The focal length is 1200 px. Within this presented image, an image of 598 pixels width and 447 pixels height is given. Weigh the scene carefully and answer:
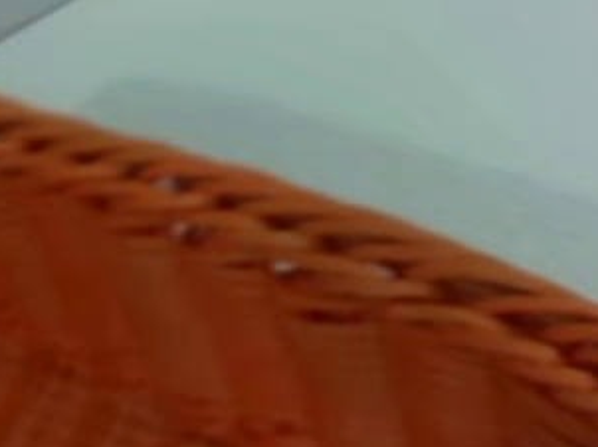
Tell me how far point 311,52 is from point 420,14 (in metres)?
0.04

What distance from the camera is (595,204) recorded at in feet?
1.10

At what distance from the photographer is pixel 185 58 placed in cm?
41.3

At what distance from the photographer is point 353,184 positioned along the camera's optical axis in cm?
36.4

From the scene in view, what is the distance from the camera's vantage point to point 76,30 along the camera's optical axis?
0.44 meters

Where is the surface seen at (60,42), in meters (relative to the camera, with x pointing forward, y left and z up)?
(0.438, 0.087, 0.066)

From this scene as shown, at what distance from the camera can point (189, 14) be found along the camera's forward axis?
42.3 centimetres

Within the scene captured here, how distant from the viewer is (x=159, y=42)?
42.1 cm

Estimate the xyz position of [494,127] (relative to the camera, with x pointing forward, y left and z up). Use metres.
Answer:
(0.358, -0.058, 0.029)

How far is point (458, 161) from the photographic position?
0.36m

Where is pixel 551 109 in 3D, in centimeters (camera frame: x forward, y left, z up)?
(35.5, -7.4, 3.4)

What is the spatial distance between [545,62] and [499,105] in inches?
0.75

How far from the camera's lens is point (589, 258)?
0.33m

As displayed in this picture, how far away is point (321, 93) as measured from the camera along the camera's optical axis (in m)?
0.39
